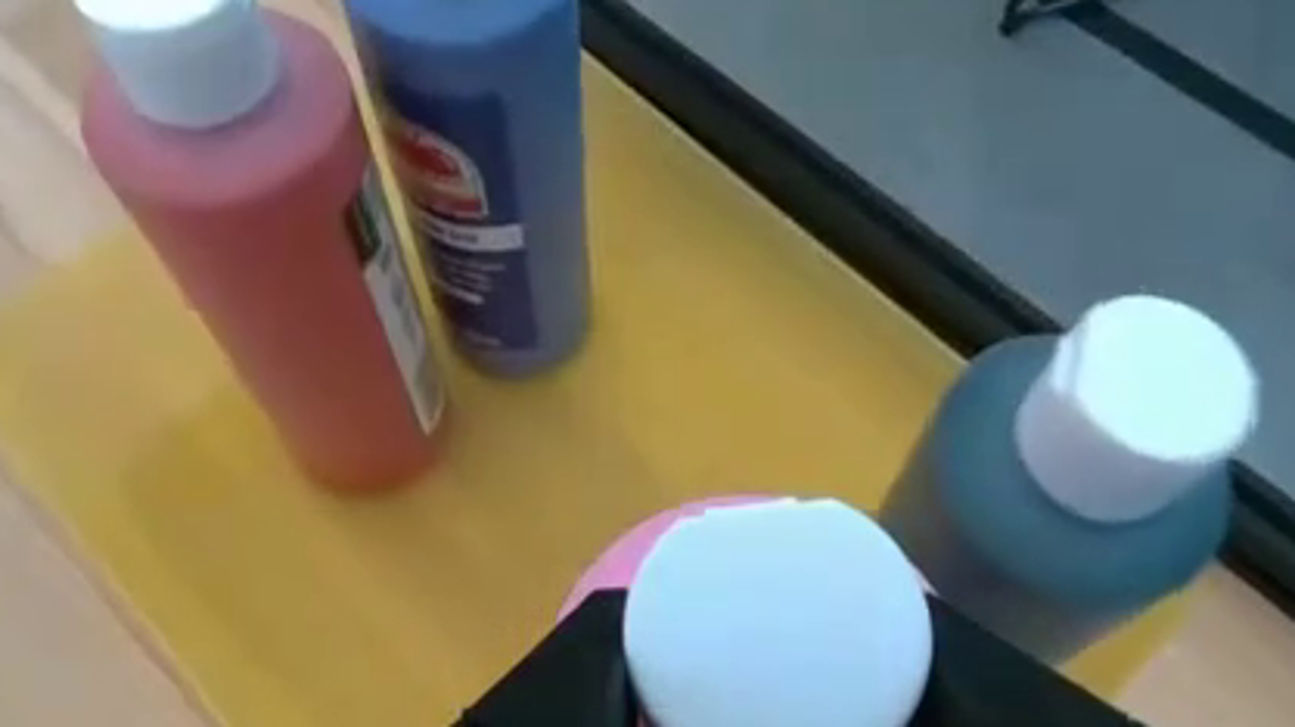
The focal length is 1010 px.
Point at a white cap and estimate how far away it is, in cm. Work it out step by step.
Pixel: (1138, 411)
Opposite edges: (1049, 493), (1216, 327)
Size in pixels = sqrt((1216 - 1049)^2 + (493 - 327)^2) = 235 px
True size ≈ 3.3 cm
Distance = focal length * true size / size in pixels = 1010 * 3.3 / 235 = 14.2 cm
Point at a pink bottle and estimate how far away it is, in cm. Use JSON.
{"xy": [222, 128], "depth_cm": 17.6}
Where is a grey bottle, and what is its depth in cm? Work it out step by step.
Pixel: (1057, 514)
Opposite edges: (956, 379), (1215, 551)
Size in pixels = sqrt((1215 - 956)^2 + (551 - 379)^2) = 311 px
True size ≈ 4.8 cm
Distance = focal length * true size / size in pixels = 1010 * 4.8 / 311 = 15.6 cm
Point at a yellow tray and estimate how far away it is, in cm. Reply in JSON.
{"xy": [340, 613], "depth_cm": 28.6}
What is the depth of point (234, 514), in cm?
29.7
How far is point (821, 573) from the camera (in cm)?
8.9
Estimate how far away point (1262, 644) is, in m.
0.298
